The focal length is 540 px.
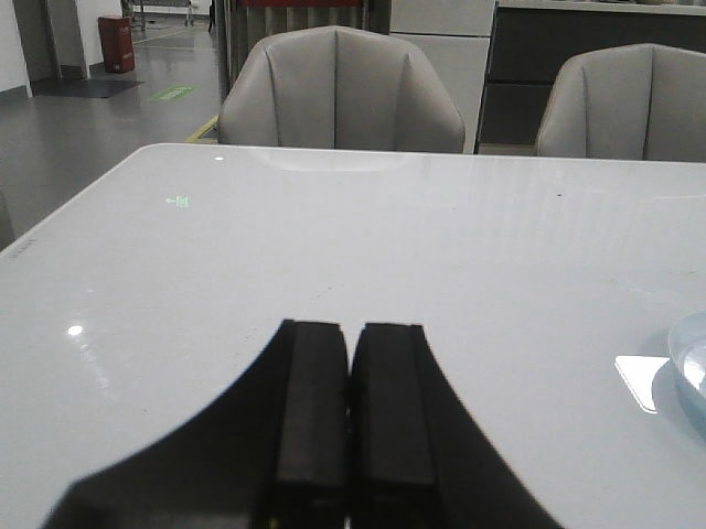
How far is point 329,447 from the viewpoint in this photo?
0.077m

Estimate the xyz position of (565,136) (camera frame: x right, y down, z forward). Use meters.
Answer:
(0.390, -0.192, 1.005)

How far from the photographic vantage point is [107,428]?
0.333 m

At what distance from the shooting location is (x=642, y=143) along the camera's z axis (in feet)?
3.506

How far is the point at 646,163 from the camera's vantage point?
899mm

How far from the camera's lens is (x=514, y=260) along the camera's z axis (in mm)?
558

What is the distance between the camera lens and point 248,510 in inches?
2.42

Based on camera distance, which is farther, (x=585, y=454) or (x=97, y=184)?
(x=97, y=184)

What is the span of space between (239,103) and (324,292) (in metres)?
0.689

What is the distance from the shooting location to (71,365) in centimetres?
38.7

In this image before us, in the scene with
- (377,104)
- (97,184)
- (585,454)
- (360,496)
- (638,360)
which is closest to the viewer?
(360,496)

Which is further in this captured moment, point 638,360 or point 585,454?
point 638,360

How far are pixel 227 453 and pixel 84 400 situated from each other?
1.098 feet

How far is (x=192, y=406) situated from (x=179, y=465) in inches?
12.12

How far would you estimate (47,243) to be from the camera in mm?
563

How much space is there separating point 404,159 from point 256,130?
348 millimetres

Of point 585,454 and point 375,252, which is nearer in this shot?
point 585,454

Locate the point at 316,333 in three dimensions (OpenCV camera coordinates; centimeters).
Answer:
(-0.8, 1.8, 10.7)

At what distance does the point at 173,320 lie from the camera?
1.450ft

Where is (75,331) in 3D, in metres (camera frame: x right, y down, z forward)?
(-0.217, 0.071, 0.424)

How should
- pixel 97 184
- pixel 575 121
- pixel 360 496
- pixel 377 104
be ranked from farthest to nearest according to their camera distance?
pixel 377 104, pixel 575 121, pixel 97 184, pixel 360 496

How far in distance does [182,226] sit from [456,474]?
0.579 m

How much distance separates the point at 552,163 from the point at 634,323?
0.476 meters
